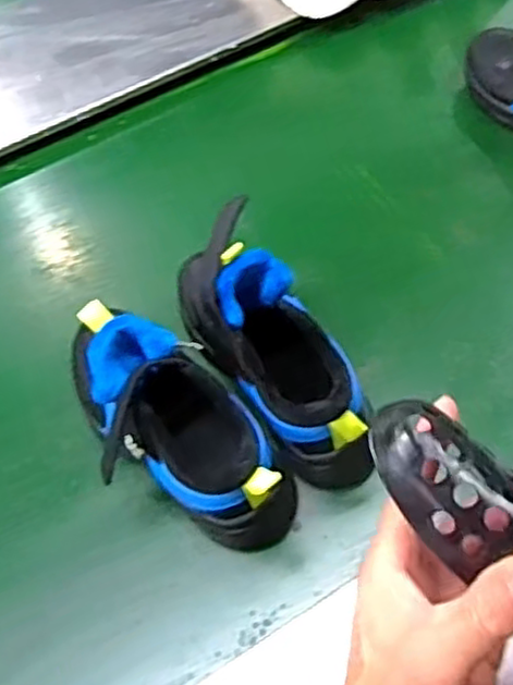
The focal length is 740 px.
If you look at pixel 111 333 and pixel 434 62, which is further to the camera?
pixel 434 62

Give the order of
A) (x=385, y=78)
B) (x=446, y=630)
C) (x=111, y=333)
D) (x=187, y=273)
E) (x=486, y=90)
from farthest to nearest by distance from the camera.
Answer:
(x=385, y=78) → (x=486, y=90) → (x=187, y=273) → (x=111, y=333) → (x=446, y=630)

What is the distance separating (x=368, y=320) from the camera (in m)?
0.646

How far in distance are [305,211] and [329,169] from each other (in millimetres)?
77

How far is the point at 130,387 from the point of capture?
533mm

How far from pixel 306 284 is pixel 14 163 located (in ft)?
1.181

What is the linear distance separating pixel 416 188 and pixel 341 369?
0.271 metres

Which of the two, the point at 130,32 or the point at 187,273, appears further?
the point at 130,32

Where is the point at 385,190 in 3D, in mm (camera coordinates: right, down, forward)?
(129, -153, 733)

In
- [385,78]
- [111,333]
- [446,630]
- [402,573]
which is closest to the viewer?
[446,630]

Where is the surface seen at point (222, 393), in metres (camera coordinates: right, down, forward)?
(-0.023, 0.036, 0.538)

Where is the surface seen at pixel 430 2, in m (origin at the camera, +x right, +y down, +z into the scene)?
(0.212, -0.413, 0.877)

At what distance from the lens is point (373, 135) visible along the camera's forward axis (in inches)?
31.27

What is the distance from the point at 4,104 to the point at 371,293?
1.542ft

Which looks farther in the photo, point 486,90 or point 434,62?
point 434,62

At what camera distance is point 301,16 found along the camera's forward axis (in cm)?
85.3

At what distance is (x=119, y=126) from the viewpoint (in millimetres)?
818

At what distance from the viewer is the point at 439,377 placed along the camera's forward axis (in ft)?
1.991

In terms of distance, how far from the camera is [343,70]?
0.851 meters

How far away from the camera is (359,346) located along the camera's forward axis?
2.069 ft

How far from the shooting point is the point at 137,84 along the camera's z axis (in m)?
0.828

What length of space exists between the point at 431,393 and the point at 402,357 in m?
0.042

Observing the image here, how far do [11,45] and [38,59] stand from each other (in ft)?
0.162
